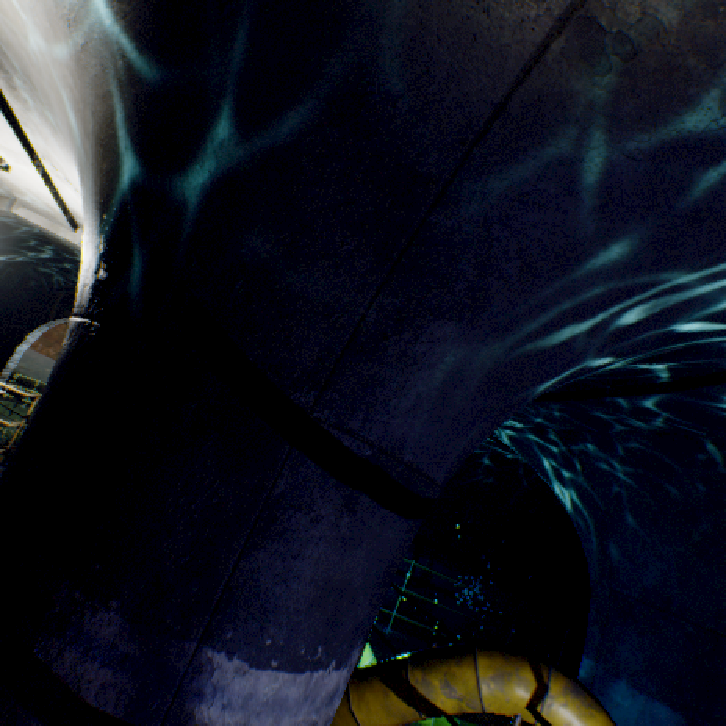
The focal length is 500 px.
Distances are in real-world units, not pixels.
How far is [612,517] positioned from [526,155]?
6627 millimetres

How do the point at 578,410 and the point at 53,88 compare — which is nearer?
the point at 53,88

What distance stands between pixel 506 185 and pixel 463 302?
0.46 metres

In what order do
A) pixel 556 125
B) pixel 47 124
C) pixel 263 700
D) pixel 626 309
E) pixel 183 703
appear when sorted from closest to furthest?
pixel 556 125 < pixel 183 703 < pixel 263 700 < pixel 626 309 < pixel 47 124

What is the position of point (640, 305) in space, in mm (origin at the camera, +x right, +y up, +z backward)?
(1265, 273, -2413)

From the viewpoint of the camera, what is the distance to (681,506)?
19.9ft

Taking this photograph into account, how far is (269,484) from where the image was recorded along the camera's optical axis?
6.54 ft

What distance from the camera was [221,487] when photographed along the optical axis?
1950 mm

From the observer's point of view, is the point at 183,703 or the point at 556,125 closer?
the point at 556,125

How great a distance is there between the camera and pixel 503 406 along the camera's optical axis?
8.71 ft

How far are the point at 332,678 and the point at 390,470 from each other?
101 cm

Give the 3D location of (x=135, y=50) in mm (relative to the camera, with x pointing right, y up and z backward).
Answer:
(-916, 1256, -1868)

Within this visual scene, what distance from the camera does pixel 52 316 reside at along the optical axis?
1332 centimetres

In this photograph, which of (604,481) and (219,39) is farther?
(604,481)

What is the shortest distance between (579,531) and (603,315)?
6288 millimetres

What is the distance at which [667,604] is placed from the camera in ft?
21.1

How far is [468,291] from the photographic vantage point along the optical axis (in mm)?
1997

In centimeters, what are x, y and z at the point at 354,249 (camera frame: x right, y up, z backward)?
(-4, 43, -187)

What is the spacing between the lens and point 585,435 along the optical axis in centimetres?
666

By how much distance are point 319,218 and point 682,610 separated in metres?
6.74

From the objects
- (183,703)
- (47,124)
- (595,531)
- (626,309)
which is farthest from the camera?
(595,531)

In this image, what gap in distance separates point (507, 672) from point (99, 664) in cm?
290

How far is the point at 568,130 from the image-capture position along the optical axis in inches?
66.1
